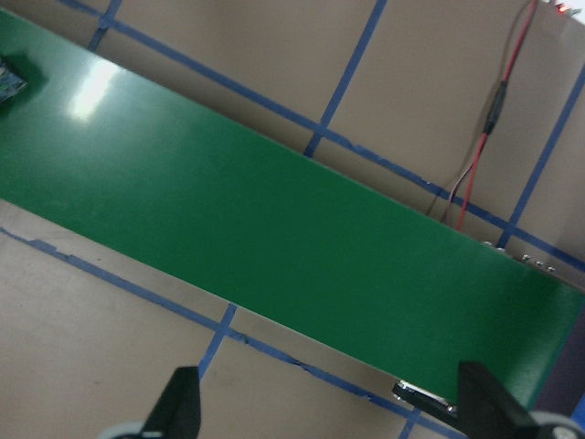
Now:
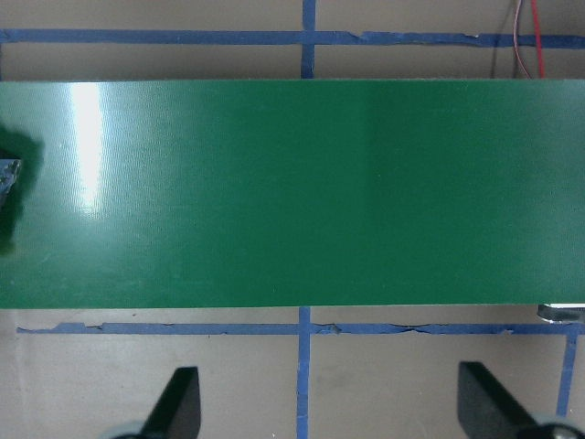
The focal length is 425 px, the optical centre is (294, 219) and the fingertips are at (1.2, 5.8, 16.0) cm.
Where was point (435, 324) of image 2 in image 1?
[319, 368]
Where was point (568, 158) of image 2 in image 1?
[446, 286]
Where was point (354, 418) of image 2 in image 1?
[226, 416]
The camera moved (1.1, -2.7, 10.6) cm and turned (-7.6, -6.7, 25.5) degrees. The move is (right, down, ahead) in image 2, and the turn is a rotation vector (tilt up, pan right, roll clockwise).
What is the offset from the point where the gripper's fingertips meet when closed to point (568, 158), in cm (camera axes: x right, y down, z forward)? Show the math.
Same point in image 1: (446, 286)
Lens distortion: small
Corrected for the turn = (446, 286) rotated by (7.6, 6.7, -25.5) degrees = (505, 146)
Shift in x = 505 − 568 = -63 px
Pixels from centre = 505 − 294 = 211 px
Depth = (focal length × move right − pixels from centre × move ahead) ÷ shift = (425 × 1.1 − 211 × 10.6) ÷ (-63) = (467.5 − 2236.6) ÷ (-63) = -1769.1 ÷ (-63) = 28.1 cm
Right of the camera = (x − centre x) × depth ÷ focal length = (568 − 294) × 28.1 ÷ 425 = 18.1 cm
Down from the camera = (y − centre y) × depth ÷ focal length = (158 − 219) × 28.1 ÷ 425 = -4.0 cm
From the fingertips = (right, down, depth) − fingertips = (18.1, -4.0, 28.1) − (1.2, 5.8, 16.0) = (16.9, -9.8, 12.1) cm
Would the fingertips close on that exact spot? no
